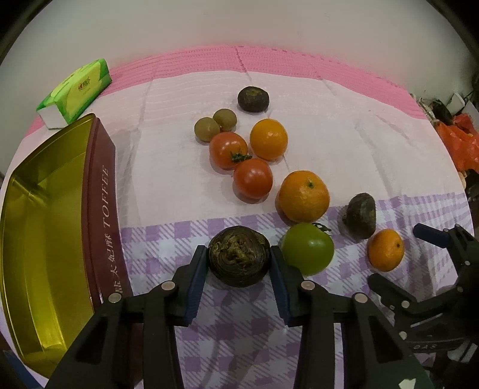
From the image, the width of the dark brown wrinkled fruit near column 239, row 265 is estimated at 3.7 centimetres.
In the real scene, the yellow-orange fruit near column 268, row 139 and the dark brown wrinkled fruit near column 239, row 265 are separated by 10.3 centimetres, point to point.
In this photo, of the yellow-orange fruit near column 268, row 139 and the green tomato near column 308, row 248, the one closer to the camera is the green tomato.
